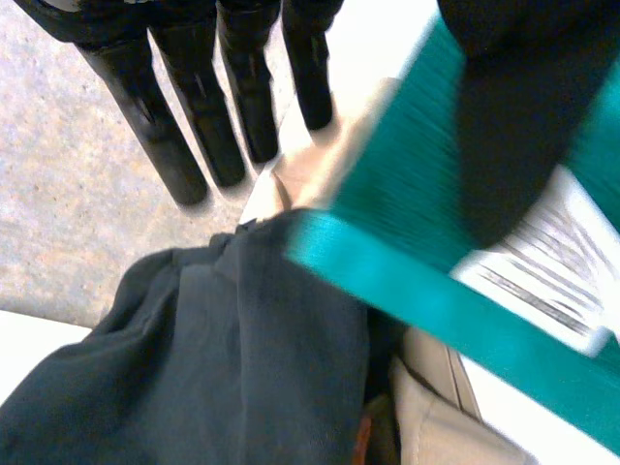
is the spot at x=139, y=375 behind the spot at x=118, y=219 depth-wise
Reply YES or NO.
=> NO.
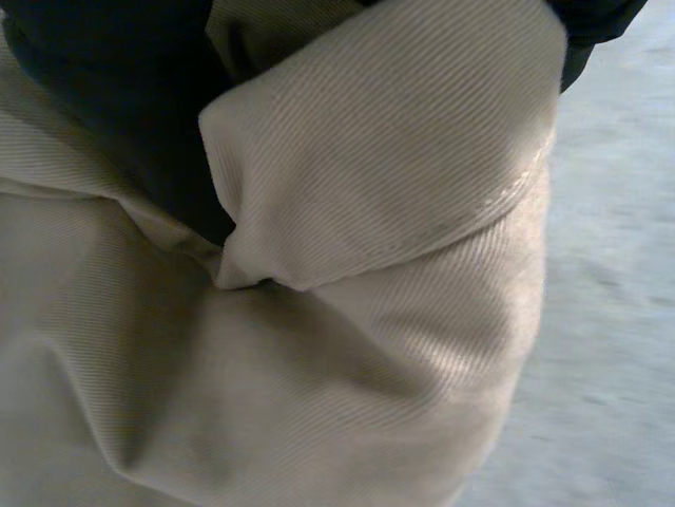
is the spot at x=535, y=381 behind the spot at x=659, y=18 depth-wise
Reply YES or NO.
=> NO.
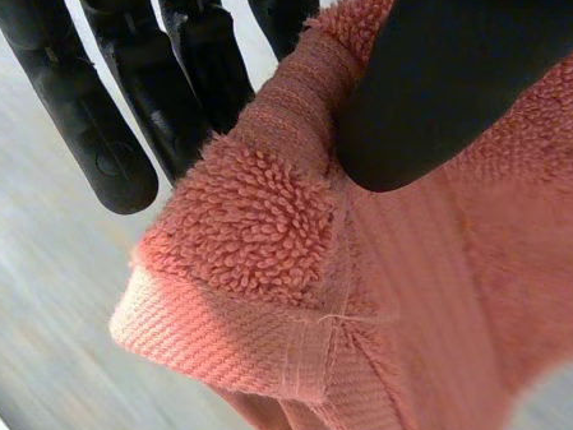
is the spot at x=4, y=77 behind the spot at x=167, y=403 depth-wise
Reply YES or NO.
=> YES.
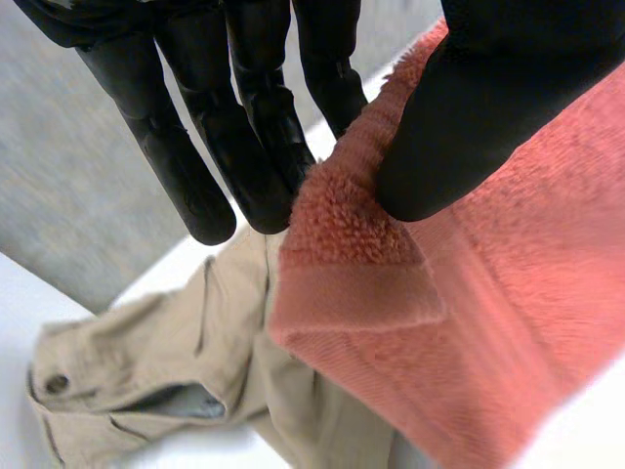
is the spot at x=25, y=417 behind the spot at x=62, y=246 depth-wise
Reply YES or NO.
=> NO.
